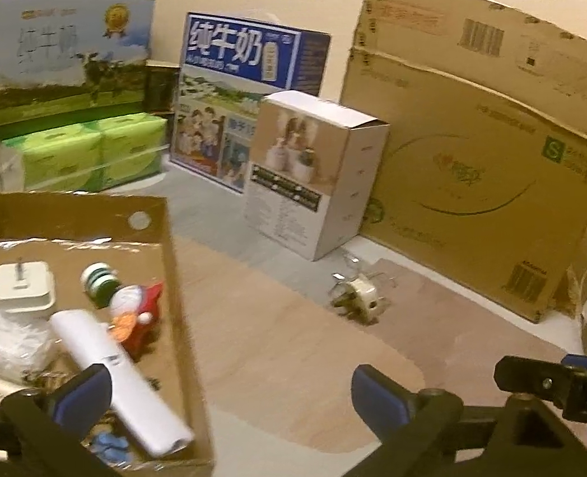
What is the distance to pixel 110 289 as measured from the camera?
1.202 ft

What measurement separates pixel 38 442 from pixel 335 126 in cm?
44.9

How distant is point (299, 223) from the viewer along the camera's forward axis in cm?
53.6

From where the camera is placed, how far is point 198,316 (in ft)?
1.313

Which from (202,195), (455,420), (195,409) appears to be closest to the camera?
(455,420)

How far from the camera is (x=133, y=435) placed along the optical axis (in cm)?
25.4

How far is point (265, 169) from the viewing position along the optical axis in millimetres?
540

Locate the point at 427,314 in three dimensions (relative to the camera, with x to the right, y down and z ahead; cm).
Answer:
(16.8, 9.2, 49.8)

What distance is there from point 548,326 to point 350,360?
14.47 inches

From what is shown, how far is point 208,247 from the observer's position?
51.5 cm

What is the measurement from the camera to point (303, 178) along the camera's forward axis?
1.679 ft

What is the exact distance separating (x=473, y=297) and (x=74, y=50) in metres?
0.666

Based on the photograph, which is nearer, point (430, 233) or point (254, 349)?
point (254, 349)

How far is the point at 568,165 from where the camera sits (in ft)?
1.493

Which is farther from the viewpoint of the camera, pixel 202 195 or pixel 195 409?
pixel 202 195

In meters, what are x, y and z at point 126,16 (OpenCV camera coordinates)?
(-0.239, -0.343, 0.533)

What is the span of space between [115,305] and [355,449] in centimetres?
23.5

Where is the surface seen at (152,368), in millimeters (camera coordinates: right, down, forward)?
(-116, 109, 323)

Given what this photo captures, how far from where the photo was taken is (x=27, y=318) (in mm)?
294

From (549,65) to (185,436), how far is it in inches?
22.44

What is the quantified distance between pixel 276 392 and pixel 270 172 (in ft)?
0.962

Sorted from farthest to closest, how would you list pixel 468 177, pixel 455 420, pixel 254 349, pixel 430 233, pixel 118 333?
pixel 430 233 > pixel 468 177 > pixel 254 349 > pixel 118 333 > pixel 455 420
